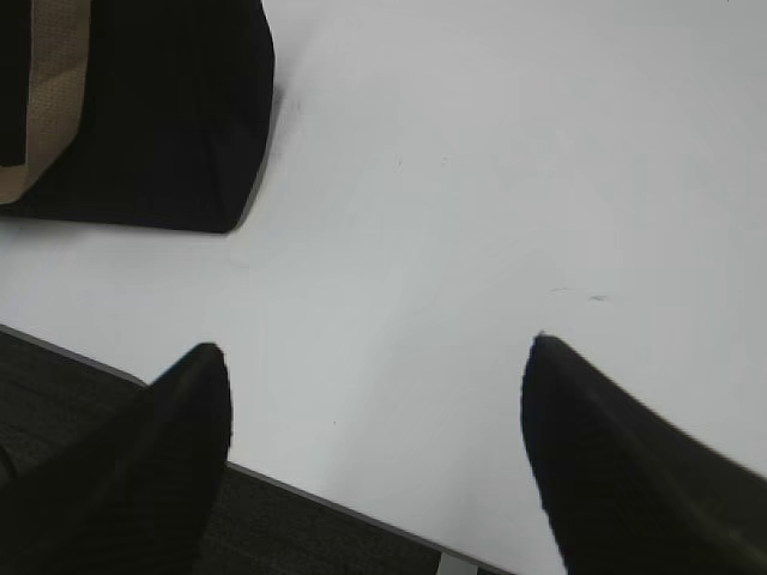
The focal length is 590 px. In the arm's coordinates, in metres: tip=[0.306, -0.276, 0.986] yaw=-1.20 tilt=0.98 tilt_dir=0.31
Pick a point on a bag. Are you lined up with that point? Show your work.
Bag: pixel (155, 133)
Going straight down, the gripper lands at: (342, 532)
Gap right in the image ≈ -0.106 m
Gap up in the image ≈ 0.188 m
Image right, in the arm's axes = (cos(yaw), sin(yaw)) = (cos(-1.20), sin(-1.20)) = (0.362, -0.932)
Image up, in the arm's axes = (-sin(yaw), cos(yaw)) = (0.932, 0.362)
Move = gap right · image right + gap up · image up = -0.106 · (0.362, -0.932) + 0.188 · (0.932, 0.362) = (0.137, 0.167) m
New position = tip + move = (0.306, -0.276) + (0.137, 0.167) = (0.443, -0.109) m
Distance to move = √(0.137² + 0.167²) = 0.216 m
Lined up (within 0.02 m)? 0.216 ≥ 0.02, so no
